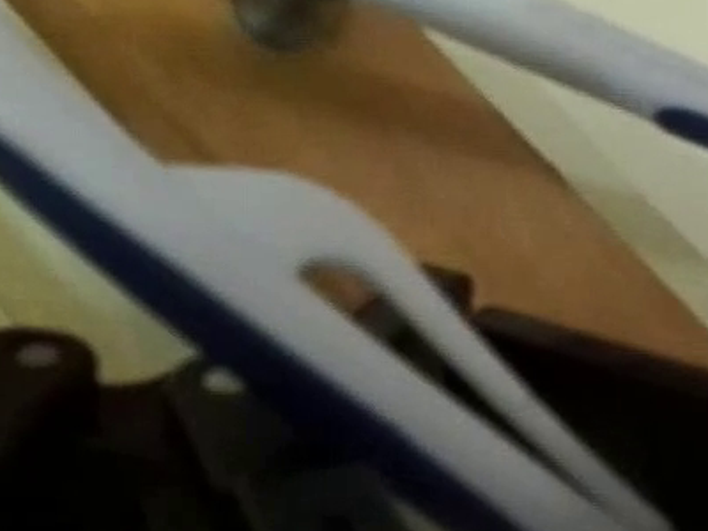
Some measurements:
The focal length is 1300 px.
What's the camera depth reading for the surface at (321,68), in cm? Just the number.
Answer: 18.3
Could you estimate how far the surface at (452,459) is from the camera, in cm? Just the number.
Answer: 11.5
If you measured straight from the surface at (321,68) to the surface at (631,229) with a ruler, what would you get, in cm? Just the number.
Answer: 9.5
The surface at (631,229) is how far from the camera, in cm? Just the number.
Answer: 25.7
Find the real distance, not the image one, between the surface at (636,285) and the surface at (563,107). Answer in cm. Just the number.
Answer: 8.0
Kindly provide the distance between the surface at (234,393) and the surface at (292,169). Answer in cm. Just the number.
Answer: 5.9
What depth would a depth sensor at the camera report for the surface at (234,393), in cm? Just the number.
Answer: 12.2
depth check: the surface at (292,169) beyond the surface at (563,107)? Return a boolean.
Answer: false
